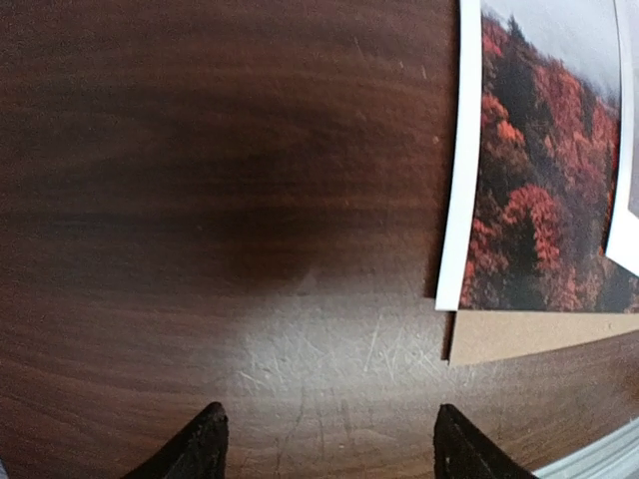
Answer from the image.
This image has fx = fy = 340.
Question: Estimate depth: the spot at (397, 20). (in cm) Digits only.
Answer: 17.4

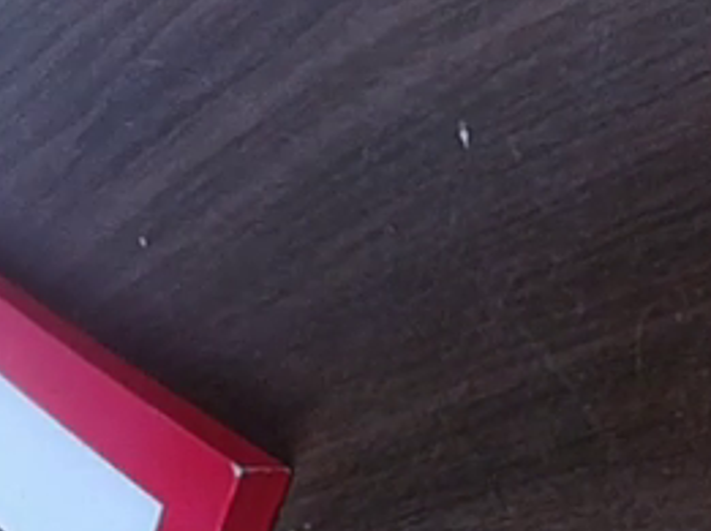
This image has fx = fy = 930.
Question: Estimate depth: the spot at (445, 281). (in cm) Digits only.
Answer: 21.4

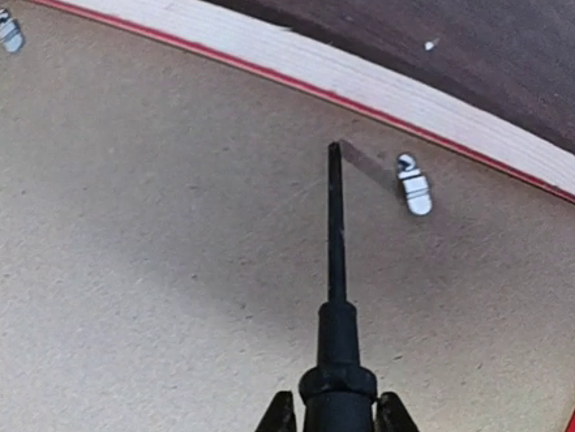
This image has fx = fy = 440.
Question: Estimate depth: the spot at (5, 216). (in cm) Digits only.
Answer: 14.9

